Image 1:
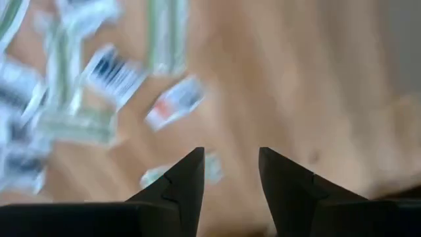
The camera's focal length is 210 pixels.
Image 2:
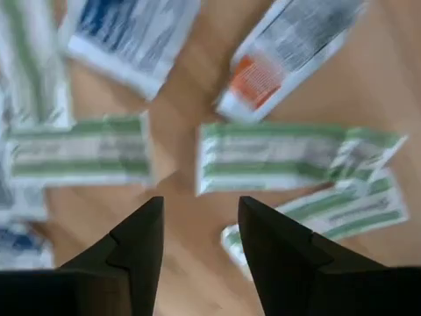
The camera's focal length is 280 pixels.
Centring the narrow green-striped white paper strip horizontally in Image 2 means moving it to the right.
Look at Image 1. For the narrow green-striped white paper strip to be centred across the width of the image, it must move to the right.
